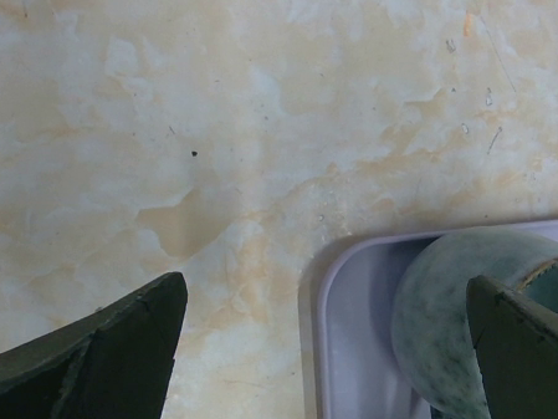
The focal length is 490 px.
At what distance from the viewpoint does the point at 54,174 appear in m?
0.22

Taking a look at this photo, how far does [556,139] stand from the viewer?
292mm

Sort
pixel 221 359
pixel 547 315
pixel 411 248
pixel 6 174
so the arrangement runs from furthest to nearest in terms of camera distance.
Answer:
pixel 411 248, pixel 221 359, pixel 6 174, pixel 547 315

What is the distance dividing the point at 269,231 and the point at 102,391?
0.490 feet

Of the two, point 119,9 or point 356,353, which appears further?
point 356,353

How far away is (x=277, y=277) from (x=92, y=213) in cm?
9.1

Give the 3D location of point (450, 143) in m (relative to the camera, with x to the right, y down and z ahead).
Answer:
(0.098, -0.038, 0.271)

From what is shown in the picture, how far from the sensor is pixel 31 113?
214 millimetres

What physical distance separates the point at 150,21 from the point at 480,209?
0.20 metres

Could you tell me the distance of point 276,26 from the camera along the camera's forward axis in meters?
0.24

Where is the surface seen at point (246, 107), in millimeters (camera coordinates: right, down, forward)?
(-15, -49, 239)

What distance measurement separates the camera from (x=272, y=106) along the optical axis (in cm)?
24.3

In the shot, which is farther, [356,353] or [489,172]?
[489,172]

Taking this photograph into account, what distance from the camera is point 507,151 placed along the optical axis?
0.926 feet

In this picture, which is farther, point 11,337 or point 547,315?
point 11,337

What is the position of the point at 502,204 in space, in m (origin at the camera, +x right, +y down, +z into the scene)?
(0.135, -0.003, 0.282)

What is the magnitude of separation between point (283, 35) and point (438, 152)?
0.11 m

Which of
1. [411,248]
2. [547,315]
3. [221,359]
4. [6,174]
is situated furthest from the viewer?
[411,248]

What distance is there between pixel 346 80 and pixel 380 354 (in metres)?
0.15

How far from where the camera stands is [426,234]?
25.3cm

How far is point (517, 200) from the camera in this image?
0.28 metres

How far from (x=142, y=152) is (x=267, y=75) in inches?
2.78

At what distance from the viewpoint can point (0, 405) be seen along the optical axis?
0.07m
